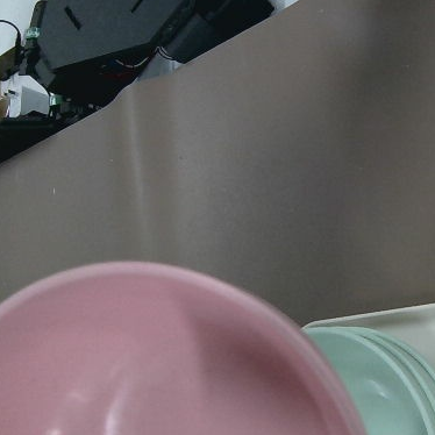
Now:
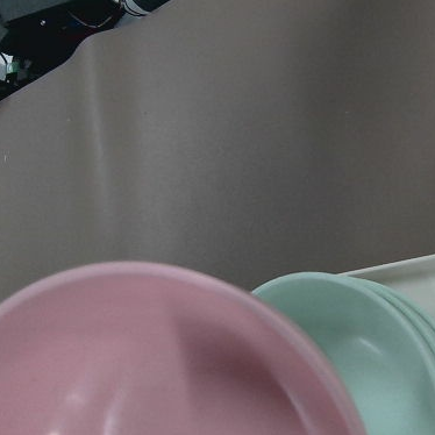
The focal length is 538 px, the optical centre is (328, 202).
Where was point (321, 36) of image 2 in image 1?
[338, 97]
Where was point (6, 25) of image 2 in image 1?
[53, 71]
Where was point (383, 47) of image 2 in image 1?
[392, 111]
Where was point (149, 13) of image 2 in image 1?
[184, 65]
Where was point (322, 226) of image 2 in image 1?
[339, 270]
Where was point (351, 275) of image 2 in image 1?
[364, 316]
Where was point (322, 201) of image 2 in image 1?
[339, 248]
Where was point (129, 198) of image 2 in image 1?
[167, 235]
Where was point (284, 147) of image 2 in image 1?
[305, 197]
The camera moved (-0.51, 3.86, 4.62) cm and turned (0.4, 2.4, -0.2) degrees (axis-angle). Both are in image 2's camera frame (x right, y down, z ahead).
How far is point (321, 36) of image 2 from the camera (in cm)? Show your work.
In image 1: (338, 97)
Lens distortion: small
Without the rotation = (338, 97) rotated by (-0.4, -2.4, 0.2) degrees = (316, 101)
Shift in y = 101 - 36 = 65 px
Pixels from centre = 101 - 202 = -101 px
Depth = (focal length * move down - pixels from centre * move ahead) / shift = (538 * 3.86 - (-101) * 4.62) / 65 = (2076.68 - (-466.62)) / 65 = 2543.3 / 65 = 39.1 cm
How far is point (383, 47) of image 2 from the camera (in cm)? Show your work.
In image 1: (392, 111)
Lens distortion: small
Without the rotation = (392, 111) rotated by (-0.4, -2.4, 0.2) degrees = (369, 115)
Shift in y = 115 - 47 = 68 px
Pixels from centre = 115 - 202 = -87 px
Depth = (focal length * move down - pixels from centre * move ahead) / shift = (538 * 3.86 - (-87) * 4.62) / 68 = (2076.68 - (-401.94)) / 68 = 2478.62 / 68 = 36.5 cm
